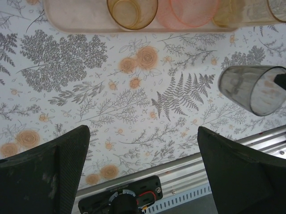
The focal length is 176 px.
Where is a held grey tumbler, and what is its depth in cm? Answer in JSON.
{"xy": [252, 89], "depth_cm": 23.9}
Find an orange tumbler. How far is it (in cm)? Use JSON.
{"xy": [132, 12], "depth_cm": 31.6}
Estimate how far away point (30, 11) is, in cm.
28.4
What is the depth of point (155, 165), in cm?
42.6
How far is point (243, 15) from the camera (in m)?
0.272
